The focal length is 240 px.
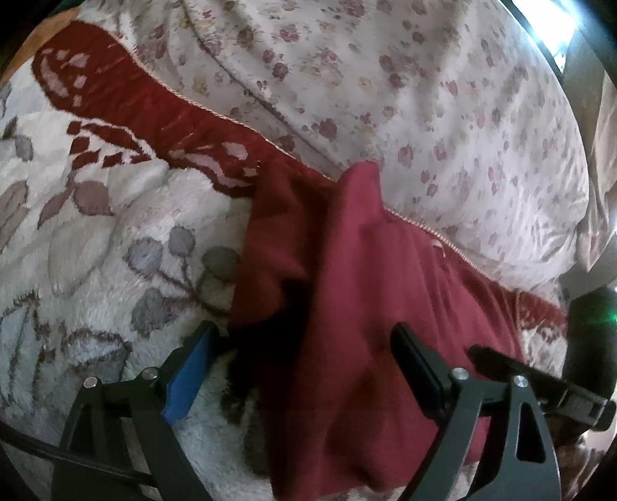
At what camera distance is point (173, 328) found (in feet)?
0.334

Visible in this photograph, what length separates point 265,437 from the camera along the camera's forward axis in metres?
0.088

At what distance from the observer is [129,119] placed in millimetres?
167

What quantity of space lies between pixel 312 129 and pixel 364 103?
0.075m

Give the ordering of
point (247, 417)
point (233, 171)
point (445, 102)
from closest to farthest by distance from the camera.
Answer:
point (247, 417)
point (233, 171)
point (445, 102)

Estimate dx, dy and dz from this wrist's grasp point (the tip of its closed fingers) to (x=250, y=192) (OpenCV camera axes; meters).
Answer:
(-0.045, -0.089, 0.057)

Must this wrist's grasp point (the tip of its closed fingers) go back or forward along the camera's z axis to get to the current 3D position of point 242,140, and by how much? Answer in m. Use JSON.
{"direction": "forward", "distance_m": 0.098}

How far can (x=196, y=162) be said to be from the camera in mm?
163

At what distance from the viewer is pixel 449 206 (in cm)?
32.0

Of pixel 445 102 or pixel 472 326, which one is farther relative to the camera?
pixel 445 102

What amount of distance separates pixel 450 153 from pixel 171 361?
38.9 cm

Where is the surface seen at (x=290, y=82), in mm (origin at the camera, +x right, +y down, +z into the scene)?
(-18, -210, 226)

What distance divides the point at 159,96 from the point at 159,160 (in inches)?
4.74

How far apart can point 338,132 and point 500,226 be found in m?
0.365

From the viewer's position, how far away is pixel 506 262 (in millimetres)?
391

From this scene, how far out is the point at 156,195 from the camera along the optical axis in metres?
0.130

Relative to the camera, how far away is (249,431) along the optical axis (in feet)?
0.290

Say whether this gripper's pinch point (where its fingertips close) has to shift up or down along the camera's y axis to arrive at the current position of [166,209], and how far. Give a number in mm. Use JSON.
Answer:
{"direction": "up", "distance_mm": 65}

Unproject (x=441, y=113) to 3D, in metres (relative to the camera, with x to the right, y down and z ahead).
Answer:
(0.195, -0.207, 0.250)

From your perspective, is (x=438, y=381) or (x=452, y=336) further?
(x=452, y=336)

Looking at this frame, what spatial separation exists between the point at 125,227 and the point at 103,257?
0.022 meters

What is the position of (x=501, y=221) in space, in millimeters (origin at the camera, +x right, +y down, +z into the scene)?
(386, -72, 343)

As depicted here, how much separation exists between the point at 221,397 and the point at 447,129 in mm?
393

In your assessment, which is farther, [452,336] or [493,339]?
[493,339]

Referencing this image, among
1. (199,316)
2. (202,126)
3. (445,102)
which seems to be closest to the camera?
(199,316)

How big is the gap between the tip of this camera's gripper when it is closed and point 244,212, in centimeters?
9.2

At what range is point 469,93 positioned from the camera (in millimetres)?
233
